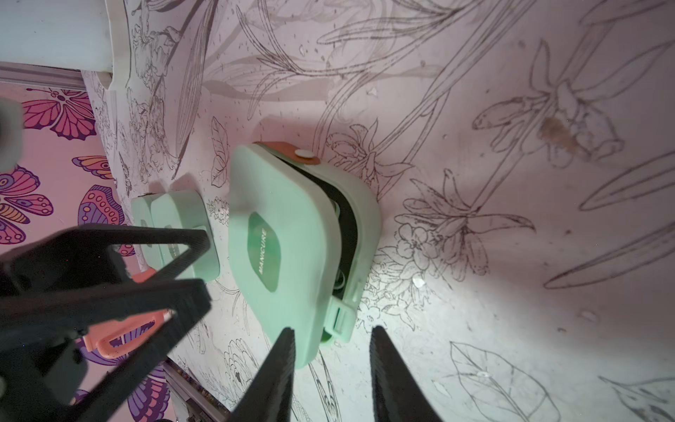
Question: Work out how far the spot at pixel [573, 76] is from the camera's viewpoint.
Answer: The spot at pixel [573, 76] sits about 74 millimetres away.

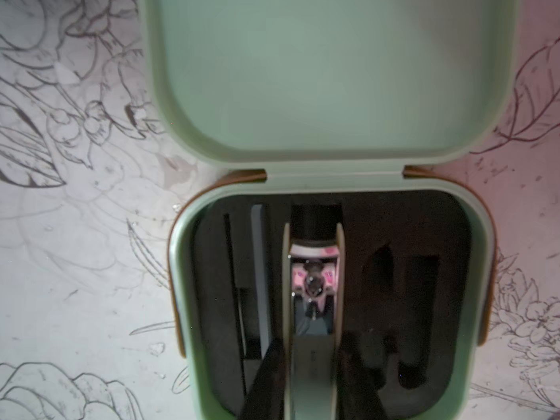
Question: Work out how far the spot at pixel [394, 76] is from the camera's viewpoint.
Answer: The spot at pixel [394, 76] sits about 86 millimetres away.

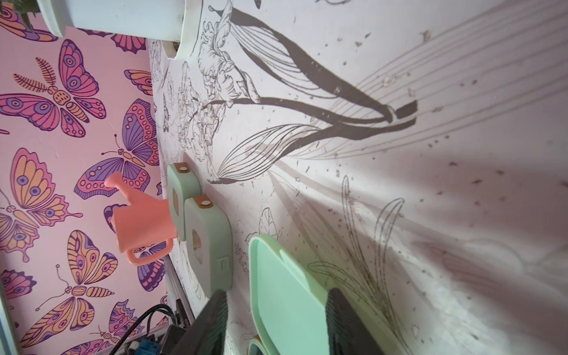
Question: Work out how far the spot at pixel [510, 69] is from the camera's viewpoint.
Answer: The spot at pixel [510, 69] sits about 72 millimetres away.

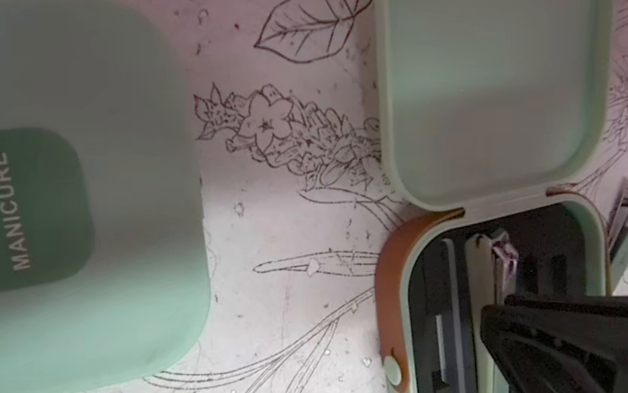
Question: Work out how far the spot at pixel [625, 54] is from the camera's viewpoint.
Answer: The spot at pixel [625, 54] sits about 261 millimetres away.

